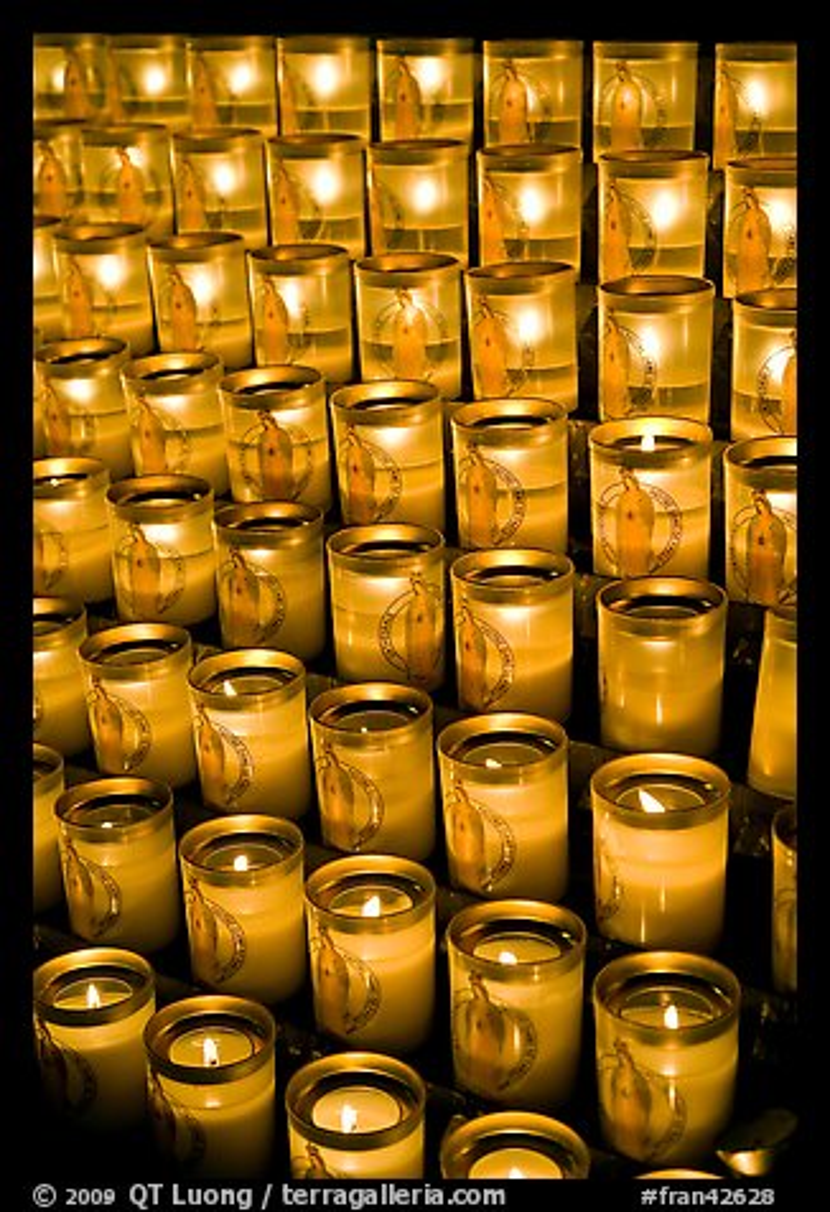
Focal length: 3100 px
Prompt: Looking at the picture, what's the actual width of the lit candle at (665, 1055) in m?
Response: 0.06 meters

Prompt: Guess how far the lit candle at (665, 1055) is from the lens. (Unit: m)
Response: 1.27 meters

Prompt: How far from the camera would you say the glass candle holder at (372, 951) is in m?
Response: 1.35 meters

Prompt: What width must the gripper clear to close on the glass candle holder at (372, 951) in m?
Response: 0.05 meters

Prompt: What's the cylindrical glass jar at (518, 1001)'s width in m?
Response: 0.06 meters

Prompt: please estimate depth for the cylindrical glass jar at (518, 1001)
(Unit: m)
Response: 1.31 meters

